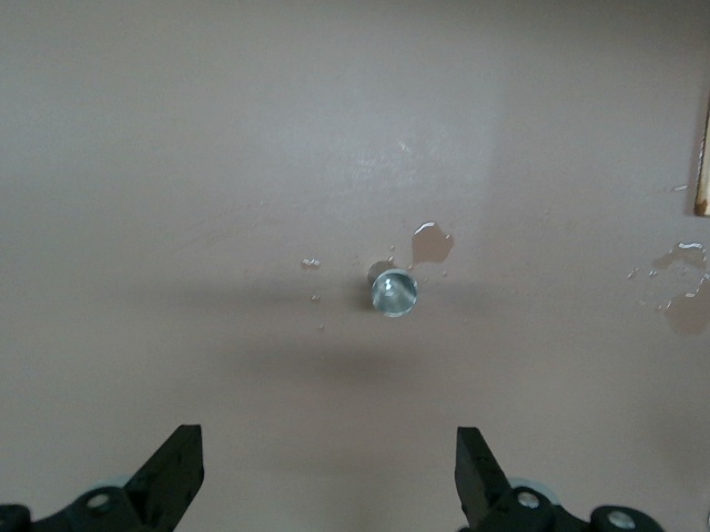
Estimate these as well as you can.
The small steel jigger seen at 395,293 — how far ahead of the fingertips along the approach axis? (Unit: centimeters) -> 28.4 cm
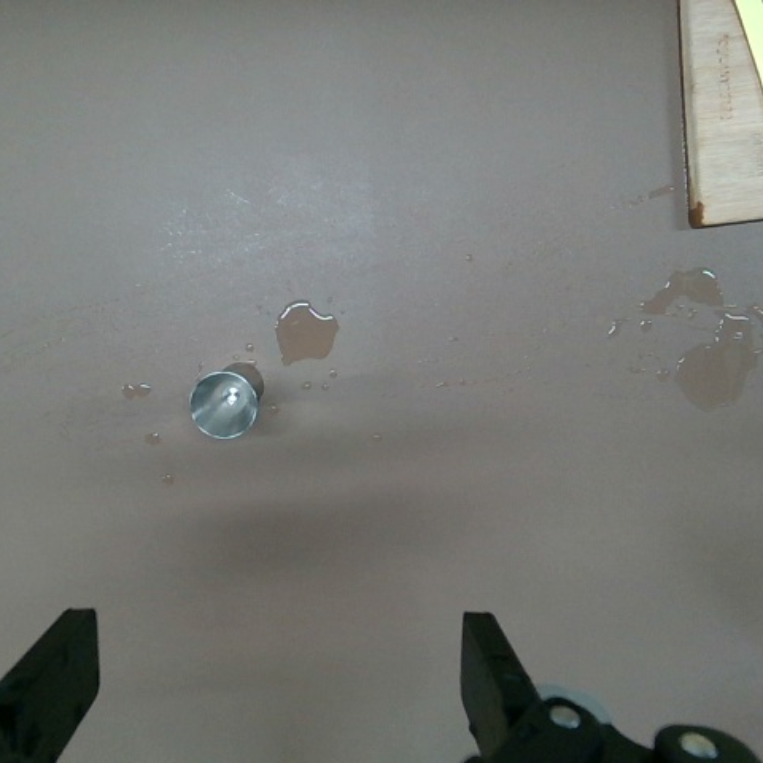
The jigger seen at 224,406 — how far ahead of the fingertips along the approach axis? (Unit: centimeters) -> 27.3 cm
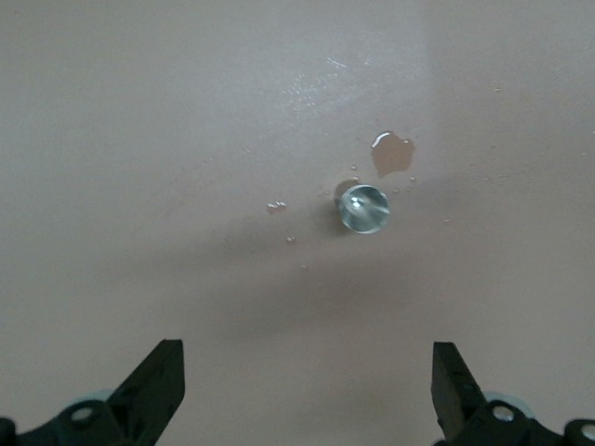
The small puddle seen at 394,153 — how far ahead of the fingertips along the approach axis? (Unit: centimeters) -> 37.1 cm
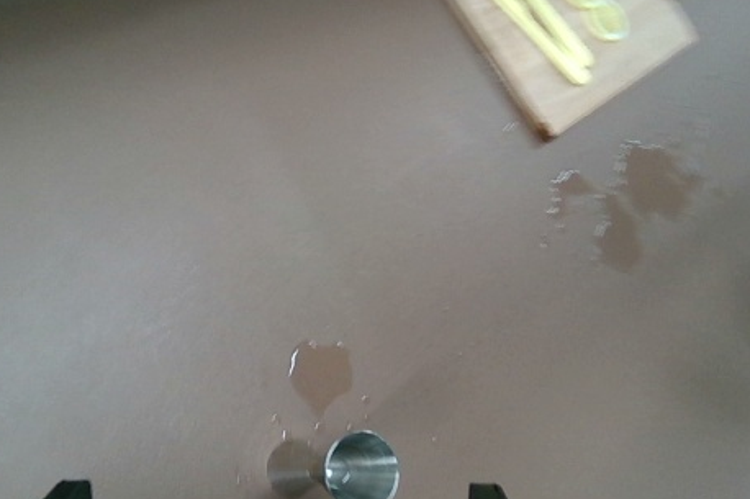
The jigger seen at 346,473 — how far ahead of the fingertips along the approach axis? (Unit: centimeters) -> 20.5 cm
